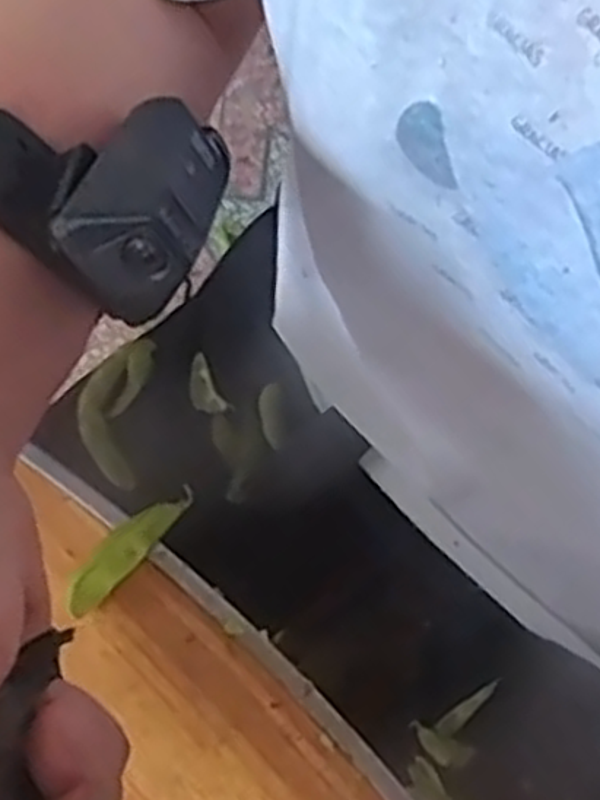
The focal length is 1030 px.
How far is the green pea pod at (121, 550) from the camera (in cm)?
29.1
